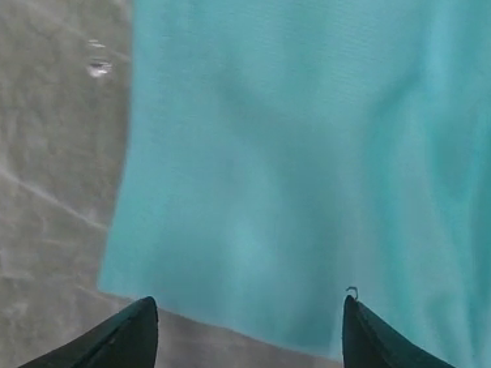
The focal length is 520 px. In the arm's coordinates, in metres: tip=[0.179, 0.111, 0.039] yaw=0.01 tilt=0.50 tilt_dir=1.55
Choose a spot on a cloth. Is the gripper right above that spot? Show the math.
Cloth: pixel (425, 123)
Spot straight below the gripper: (248, 269)
Gap right in the image ≈ 0.054 m
Gap up in the image ≈ 0.049 m
Image right, in the arm's axes = (cos(yaw), sin(yaw)) = (cos(0.01), sin(0.01)) = (1.000, 0.010)
Image up, in the arm's axes = (-sin(yaw), cos(yaw)) = (-0.010, 1.000)
Move = gap right * image right + gap up * image up = 0.054 * (1.000, 0.010) + 0.049 * (-0.010, 1.000) = (0.054, 0.050) m
Target = tip + move = (0.179, 0.111) + (0.054, 0.050) = (0.233, 0.161) m
Distance to move = sqrt(0.054^2 + 0.050^2) = 0.074 m
Lined up (within 0.02 m)? 0.074 >= 0.02, so no
